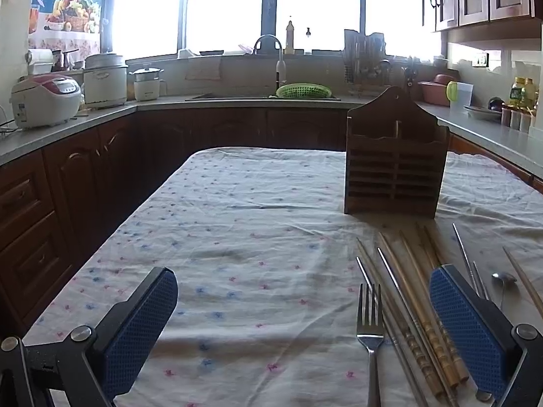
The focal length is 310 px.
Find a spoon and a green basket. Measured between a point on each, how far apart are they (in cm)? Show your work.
Spoon: at (502, 276), depth ≈ 28.6 cm
Green basket: at (298, 90), depth ≈ 164.0 cm
Offset across the image ≈ 65.5 cm
Depth offset = 164.0 - 28.6 = 135.4 cm
Total distance = sqrt(offset across the image^2 + depth offset^2) = sqrt(65.5^2 + 135.4^2) = 150.4 cm
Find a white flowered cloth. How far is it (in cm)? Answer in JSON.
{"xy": [251, 383], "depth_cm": 19.3}
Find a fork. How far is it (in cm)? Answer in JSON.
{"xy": [369, 331], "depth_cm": 24.0}
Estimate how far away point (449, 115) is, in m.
1.348
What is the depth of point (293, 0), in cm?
191.2
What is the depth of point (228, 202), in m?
0.501
